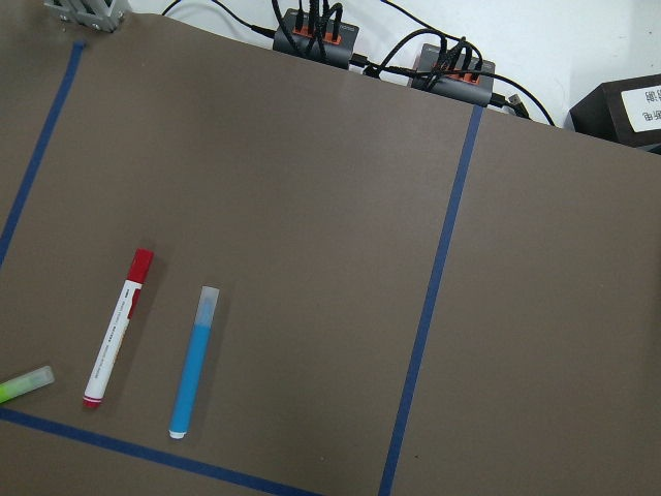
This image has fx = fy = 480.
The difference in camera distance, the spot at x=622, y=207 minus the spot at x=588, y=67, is -135 mm.
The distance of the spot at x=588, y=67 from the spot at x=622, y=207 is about 237 mm.
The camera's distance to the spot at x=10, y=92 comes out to 465 mm.
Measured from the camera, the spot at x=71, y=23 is 478 mm away.
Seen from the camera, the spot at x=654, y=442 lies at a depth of 442 mm.
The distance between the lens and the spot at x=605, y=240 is 472 mm.
